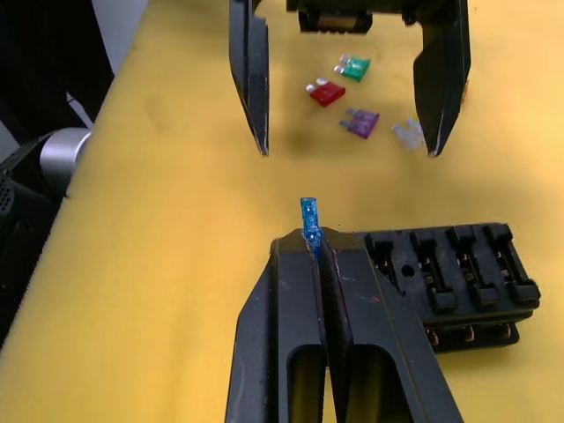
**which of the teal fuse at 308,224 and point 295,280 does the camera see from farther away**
The teal fuse at 308,224.

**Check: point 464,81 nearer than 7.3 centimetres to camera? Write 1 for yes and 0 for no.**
0

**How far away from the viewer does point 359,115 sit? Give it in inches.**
~8.0 inches.

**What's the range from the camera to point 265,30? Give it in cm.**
~14.8 centimetres.

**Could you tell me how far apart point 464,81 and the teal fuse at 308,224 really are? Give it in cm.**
~10.3 centimetres.

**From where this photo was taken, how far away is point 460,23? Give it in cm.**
~14.6 centimetres.

